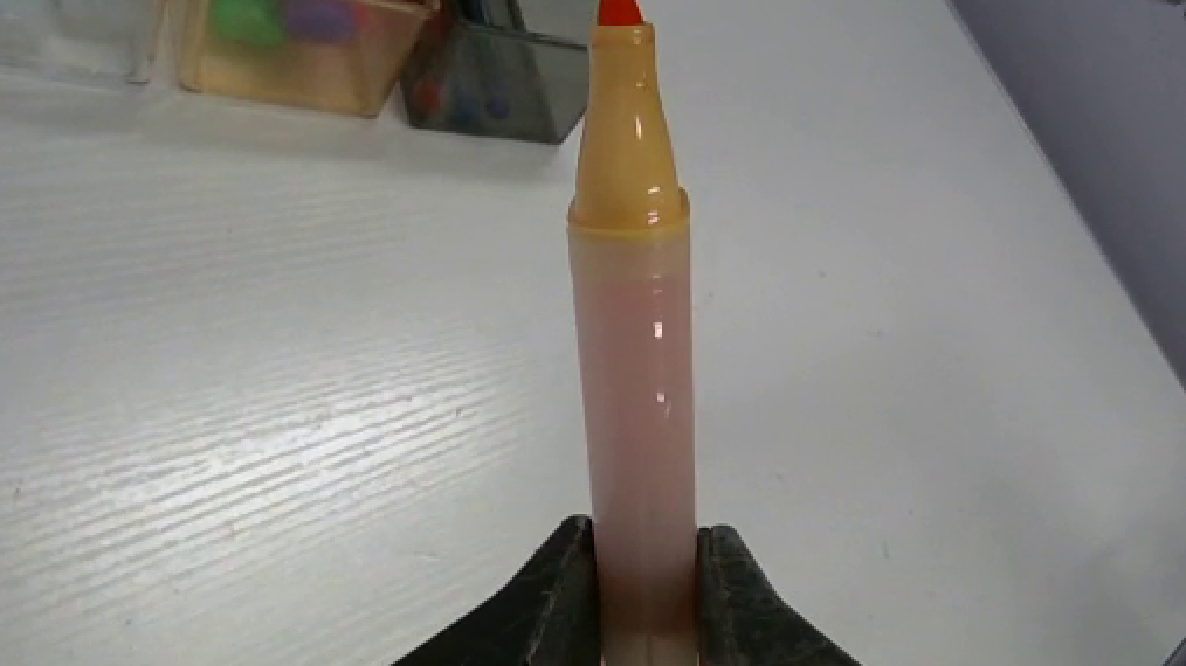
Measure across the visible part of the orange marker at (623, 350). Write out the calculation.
Physical size ~ 1.3 cm
Edges: (581, 351), (691, 349)
Size in the image = sqrt((691 - 581)**2 + (351 - 349)**2) = 110 px
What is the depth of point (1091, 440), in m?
0.567
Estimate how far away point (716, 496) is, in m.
0.385
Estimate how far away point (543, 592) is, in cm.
10.9
